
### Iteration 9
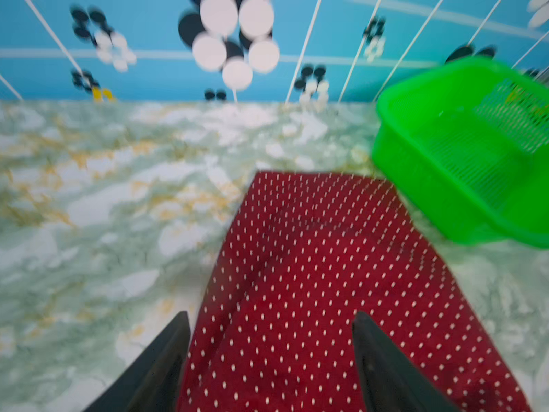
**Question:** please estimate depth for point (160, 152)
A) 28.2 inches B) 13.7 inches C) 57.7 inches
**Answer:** B) 13.7 inches

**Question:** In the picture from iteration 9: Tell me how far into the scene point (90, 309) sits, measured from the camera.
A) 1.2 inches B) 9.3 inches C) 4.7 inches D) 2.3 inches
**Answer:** B) 9.3 inches


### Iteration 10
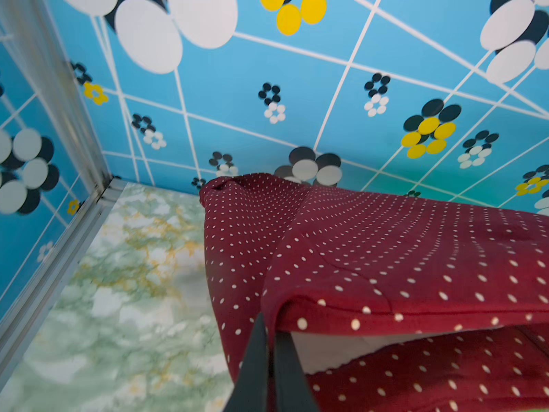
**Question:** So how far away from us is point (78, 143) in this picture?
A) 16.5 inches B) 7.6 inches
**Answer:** A) 16.5 inches

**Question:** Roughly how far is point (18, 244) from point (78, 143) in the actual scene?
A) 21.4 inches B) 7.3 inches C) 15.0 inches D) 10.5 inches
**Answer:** B) 7.3 inches


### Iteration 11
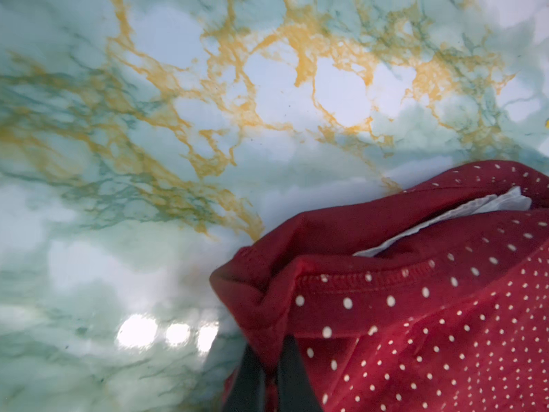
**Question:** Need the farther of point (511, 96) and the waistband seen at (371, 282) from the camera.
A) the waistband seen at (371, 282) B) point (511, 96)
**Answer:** B) point (511, 96)

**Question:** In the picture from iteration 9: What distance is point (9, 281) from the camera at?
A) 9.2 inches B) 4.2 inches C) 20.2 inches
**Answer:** A) 9.2 inches

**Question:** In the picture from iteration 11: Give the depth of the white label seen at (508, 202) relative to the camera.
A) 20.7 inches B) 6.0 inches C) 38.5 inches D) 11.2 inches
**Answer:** B) 6.0 inches


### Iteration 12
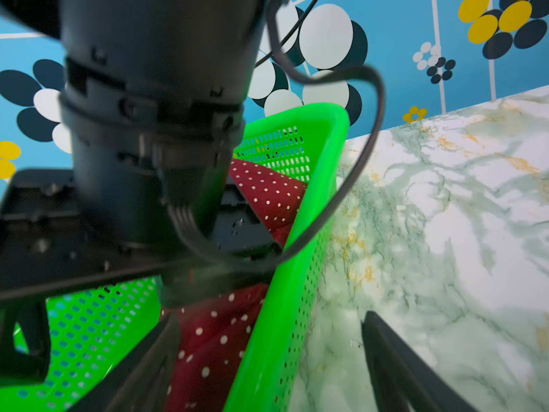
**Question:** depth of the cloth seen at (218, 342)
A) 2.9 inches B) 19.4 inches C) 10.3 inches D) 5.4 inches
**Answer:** D) 5.4 inches

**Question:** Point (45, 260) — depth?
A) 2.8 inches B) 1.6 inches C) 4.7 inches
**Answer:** A) 2.8 inches

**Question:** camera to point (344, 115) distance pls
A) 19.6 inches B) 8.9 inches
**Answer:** B) 8.9 inches

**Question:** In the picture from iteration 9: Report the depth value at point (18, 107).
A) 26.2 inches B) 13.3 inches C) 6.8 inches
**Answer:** B) 13.3 inches

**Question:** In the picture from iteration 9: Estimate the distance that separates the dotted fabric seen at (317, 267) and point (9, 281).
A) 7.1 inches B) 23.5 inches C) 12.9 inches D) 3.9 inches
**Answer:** C) 12.9 inches

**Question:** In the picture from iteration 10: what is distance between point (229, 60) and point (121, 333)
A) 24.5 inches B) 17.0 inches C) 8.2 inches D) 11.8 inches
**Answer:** B) 17.0 inches

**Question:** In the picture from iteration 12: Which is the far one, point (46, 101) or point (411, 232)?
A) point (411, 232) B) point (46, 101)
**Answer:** B) point (46, 101)

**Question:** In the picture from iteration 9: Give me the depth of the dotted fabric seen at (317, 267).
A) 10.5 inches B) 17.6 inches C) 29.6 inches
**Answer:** A) 10.5 inches

